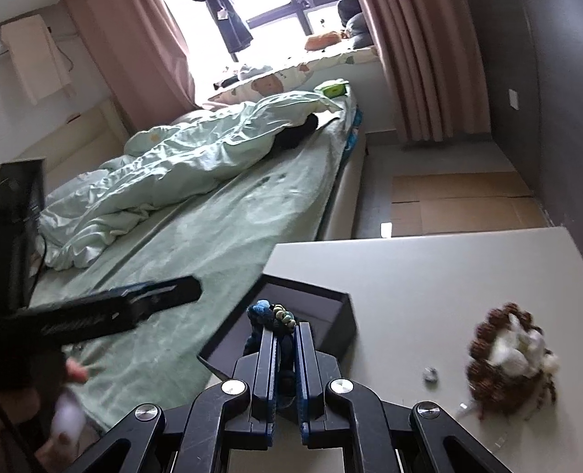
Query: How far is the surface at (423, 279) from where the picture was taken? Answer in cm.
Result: 28.9
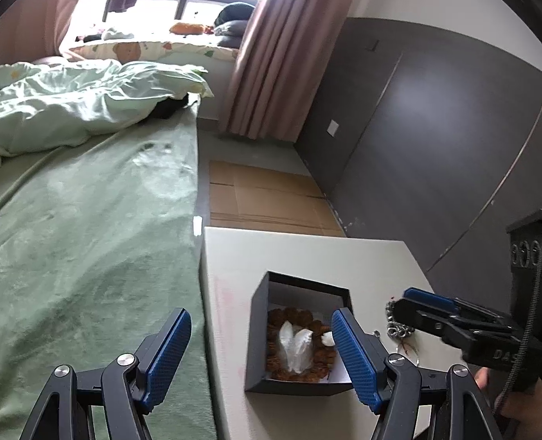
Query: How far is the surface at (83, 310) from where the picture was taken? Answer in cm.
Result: 18.7
